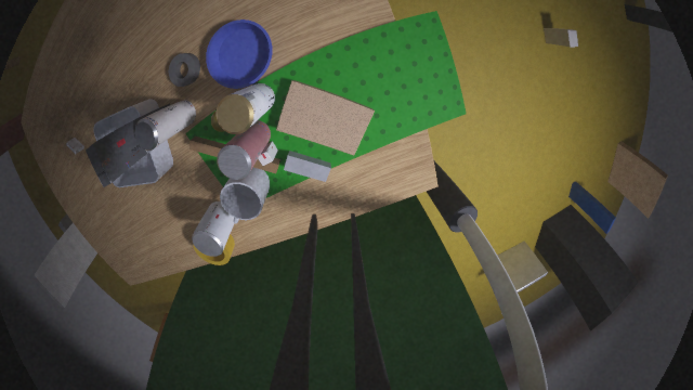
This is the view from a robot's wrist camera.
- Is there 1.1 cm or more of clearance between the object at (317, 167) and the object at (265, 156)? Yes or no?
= Yes.
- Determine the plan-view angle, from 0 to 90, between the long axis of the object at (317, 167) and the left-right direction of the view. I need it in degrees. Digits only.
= 21
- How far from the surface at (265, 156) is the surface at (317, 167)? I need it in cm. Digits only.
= 10.0
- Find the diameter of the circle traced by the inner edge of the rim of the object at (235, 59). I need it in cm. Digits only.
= 11.0
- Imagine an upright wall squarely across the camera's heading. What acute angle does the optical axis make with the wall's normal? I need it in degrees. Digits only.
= 56
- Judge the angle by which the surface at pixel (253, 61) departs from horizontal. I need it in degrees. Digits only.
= 0
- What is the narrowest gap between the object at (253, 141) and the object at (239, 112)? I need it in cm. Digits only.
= 1.5
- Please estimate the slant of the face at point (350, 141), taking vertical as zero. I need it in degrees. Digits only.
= 90
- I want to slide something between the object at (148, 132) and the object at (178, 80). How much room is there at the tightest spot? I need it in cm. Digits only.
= 2.9
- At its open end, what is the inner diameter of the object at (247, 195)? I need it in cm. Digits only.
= 7.8
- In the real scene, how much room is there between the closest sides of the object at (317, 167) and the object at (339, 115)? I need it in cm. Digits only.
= 3.7
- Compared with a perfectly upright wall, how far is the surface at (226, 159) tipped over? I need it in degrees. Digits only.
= 90
